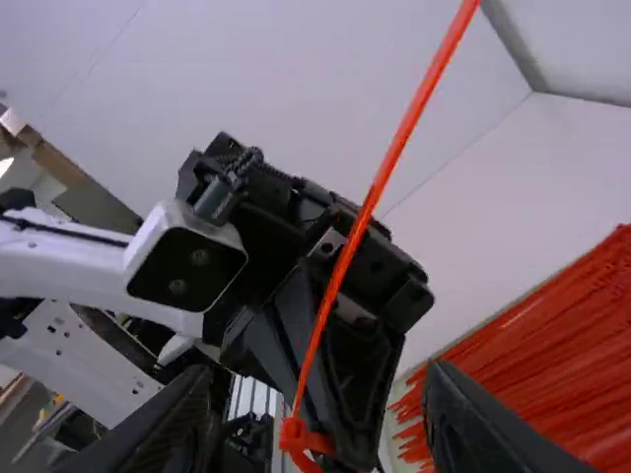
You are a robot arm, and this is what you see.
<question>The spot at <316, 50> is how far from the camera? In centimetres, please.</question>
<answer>~70 centimetres</answer>
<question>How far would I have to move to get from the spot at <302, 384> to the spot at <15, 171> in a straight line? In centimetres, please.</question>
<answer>~319 centimetres</answer>
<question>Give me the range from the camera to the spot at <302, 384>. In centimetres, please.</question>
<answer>~14 centimetres</answer>
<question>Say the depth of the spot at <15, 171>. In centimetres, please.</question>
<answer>~256 centimetres</answer>
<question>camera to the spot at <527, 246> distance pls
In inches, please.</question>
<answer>~19 inches</answer>
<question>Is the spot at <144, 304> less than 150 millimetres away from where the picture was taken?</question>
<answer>No</answer>
